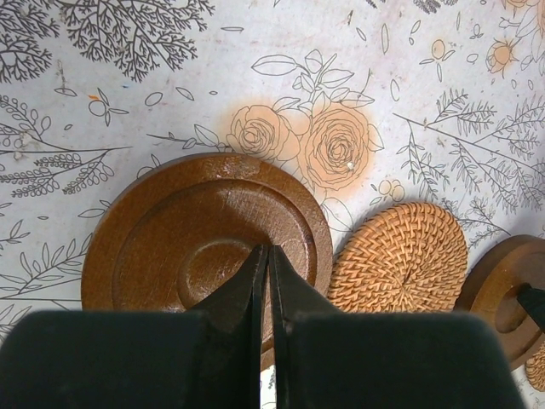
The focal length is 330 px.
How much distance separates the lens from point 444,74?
0.174 meters

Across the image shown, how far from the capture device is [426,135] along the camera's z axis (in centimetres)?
17.9

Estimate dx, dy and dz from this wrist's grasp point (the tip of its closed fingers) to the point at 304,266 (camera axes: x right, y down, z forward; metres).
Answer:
(0.018, 0.009, 0.010)

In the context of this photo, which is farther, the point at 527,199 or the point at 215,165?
the point at 527,199

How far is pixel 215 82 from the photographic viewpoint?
0.435 ft

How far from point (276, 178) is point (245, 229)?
1.02 inches

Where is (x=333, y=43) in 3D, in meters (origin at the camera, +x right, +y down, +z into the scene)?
(0.026, -0.074, 0.147)

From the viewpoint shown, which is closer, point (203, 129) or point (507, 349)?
point (203, 129)

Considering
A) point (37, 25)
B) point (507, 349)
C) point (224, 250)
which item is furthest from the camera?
point (507, 349)

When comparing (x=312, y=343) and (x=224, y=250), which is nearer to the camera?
(x=312, y=343)

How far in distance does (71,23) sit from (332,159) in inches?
4.56

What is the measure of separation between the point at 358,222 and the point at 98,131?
0.128 meters

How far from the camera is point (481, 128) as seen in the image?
7.63 inches

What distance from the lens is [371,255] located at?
178 mm

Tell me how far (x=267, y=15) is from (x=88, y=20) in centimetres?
6.6

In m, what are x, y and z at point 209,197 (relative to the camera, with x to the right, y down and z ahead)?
(-0.026, -0.005, 0.134)

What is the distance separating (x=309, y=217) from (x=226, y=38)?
0.270 feet

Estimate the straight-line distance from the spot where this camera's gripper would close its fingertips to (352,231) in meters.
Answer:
0.053

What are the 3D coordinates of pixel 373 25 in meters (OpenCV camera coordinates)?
(0.046, -0.085, 0.152)

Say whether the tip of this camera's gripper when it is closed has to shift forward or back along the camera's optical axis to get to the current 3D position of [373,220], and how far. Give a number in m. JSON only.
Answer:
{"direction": "forward", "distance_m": 0.024}

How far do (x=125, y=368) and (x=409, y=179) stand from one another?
178 millimetres

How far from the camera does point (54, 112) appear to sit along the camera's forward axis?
0.377ft

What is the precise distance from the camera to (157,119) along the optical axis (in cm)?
12.8

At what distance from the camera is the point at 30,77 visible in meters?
0.110

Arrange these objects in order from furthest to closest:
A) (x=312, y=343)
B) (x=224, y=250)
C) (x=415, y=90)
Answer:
1. (x=415, y=90)
2. (x=224, y=250)
3. (x=312, y=343)

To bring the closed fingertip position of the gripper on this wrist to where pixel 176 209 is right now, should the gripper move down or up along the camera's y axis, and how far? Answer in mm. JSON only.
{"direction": "up", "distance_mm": 19}

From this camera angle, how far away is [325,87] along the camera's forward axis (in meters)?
0.151
